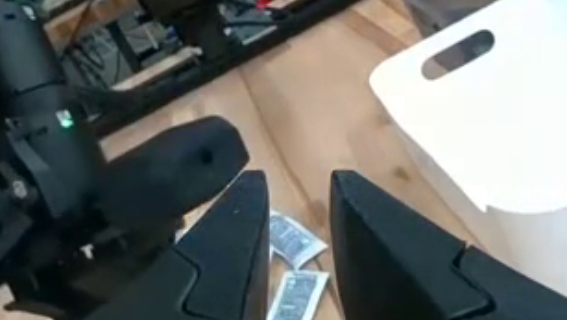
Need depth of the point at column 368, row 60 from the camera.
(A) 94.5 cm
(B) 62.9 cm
(B)

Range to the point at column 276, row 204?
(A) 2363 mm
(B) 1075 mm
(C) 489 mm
(C)

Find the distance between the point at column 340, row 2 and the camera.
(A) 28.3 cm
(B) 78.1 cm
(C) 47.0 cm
(B)

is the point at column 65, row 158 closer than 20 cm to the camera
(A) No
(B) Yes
(A)

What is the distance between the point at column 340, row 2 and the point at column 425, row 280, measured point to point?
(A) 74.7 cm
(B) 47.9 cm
(A)

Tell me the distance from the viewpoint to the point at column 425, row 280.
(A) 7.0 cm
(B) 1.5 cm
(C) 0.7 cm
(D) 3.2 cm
(A)

